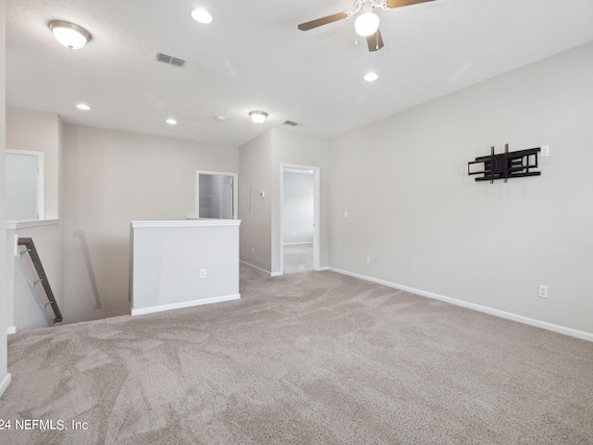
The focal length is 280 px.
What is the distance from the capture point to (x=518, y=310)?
300 cm

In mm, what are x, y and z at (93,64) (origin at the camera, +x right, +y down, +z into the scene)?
(-2186, -1709, 3098)

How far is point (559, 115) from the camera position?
2.71m

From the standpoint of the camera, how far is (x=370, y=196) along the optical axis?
16.0 feet

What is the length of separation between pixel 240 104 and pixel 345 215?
8.95ft

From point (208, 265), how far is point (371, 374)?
2.44 meters

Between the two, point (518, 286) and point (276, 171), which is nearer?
point (518, 286)

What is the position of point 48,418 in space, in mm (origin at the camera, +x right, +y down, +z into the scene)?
(-1398, 1108, 1631)

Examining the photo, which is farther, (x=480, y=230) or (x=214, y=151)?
(x=214, y=151)

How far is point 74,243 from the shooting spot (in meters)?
5.39

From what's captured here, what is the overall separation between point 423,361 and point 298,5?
299cm

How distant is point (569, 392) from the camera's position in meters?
1.79

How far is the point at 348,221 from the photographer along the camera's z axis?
17.6ft

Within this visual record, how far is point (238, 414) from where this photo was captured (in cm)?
164

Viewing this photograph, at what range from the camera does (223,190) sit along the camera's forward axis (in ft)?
26.6

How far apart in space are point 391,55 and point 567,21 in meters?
1.42

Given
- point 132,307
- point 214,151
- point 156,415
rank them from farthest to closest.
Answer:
point 214,151 → point 132,307 → point 156,415

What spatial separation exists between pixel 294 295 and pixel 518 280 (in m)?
2.71

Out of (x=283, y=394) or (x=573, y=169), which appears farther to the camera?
(x=573, y=169)

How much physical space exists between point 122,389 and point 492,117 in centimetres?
440

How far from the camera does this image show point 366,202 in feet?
16.3

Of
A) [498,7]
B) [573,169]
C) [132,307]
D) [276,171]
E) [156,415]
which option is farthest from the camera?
[276,171]

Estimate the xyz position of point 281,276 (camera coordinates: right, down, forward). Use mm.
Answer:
(-259, 1004, 5181)
